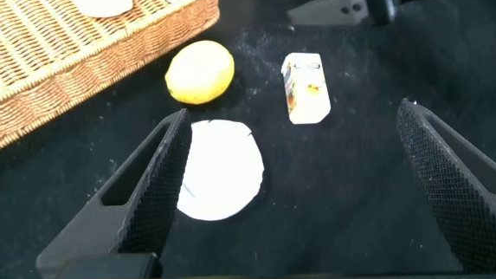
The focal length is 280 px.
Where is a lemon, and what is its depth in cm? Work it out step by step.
Pixel: (201, 72)
Edges: (174, 98), (225, 48)
Apparent size = √((225 − 174)² + (98 − 48)²) = 71 px
Physical size ≈ 7.9 cm
Distance from the camera = focal length × physical size / apparent size = 280 × 7.9 / 71 = 31.2 cm
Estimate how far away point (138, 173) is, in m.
0.088
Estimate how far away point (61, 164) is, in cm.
28.2
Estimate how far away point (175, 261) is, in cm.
26.9
